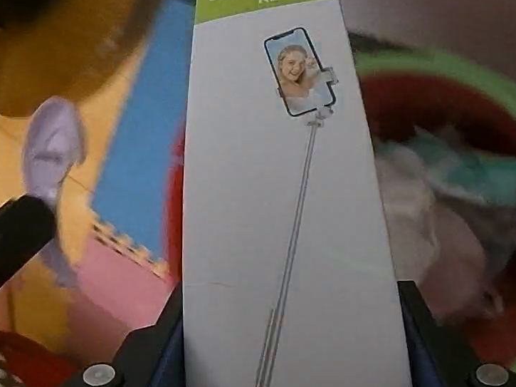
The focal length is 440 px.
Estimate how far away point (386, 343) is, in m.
0.090
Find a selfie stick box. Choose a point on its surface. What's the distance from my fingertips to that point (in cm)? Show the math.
Where the fingertips would meet: pixel (301, 300), depth ≈ 12.9 cm
Selfie stick box: pixel (299, 269), depth ≈ 10.1 cm
Forward = object depth − fingertip depth = 10.1 − 12.9 = -2.8 cm
Right of the fingertips ≈ -0.1 cm
Down from the fingertips ≈ -1.5 cm
Straight-line distance = √(forward² + right² + down²) = √((-2.8)² + (-0.1)² + (-1.5)²) = 3.2 cm
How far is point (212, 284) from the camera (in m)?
0.103
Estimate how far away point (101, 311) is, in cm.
86.7
